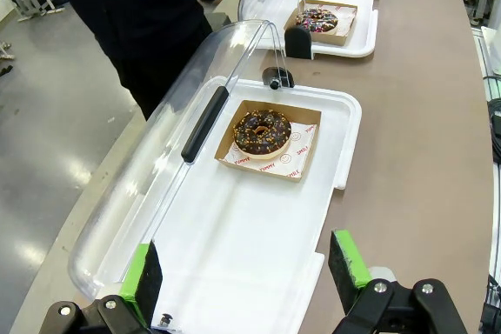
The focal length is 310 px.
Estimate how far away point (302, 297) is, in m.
0.354
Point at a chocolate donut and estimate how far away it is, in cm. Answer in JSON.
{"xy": [263, 132], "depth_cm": 49.6}
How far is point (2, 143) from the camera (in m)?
2.280
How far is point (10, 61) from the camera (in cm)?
324.7
